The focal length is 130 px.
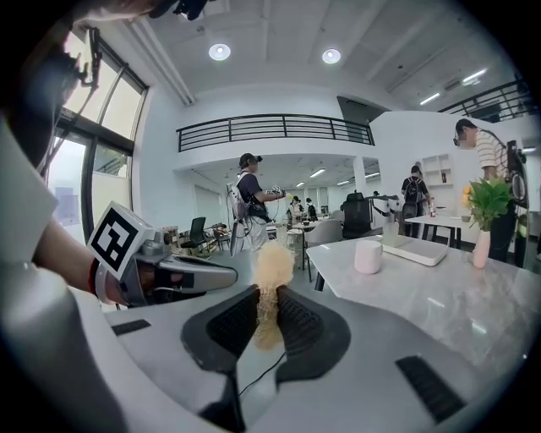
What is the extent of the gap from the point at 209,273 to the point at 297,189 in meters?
5.50

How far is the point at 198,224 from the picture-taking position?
2231 millimetres

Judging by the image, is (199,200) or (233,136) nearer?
(233,136)

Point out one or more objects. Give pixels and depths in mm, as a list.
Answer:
- scrubber (272, 263): 106 mm

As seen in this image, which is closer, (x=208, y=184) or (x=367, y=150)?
(x=367, y=150)

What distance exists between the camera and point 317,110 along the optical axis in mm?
2920

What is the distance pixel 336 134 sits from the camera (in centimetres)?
299.9

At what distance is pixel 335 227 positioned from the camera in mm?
1306

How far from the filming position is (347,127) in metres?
3.01

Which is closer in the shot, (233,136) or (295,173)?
(233,136)

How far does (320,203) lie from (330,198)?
437 millimetres

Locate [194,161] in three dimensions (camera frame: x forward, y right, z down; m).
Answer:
(2.813, -1.952, -1.489)

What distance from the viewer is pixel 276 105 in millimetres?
2854

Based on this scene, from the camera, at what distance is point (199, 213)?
3783 millimetres

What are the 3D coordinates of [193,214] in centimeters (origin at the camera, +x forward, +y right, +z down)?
(346.9, -233.4, -17.4)

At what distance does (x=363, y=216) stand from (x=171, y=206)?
13.640ft

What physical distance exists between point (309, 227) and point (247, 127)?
3.01 meters

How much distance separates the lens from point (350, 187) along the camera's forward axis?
4682mm
